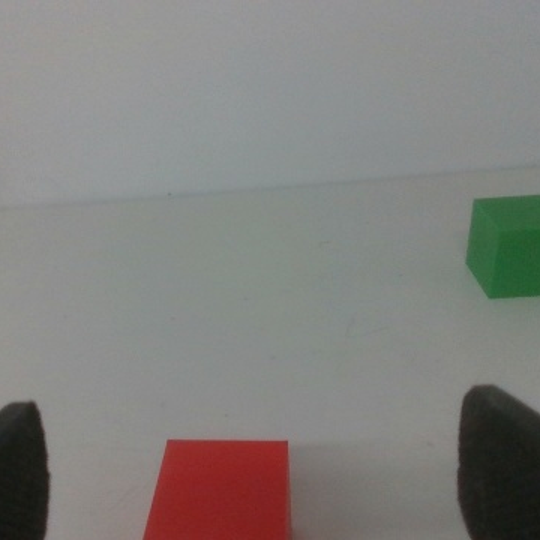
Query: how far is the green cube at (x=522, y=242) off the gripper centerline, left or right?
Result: 0.178 m to the right
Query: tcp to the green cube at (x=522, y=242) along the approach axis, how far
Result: 0.307 m
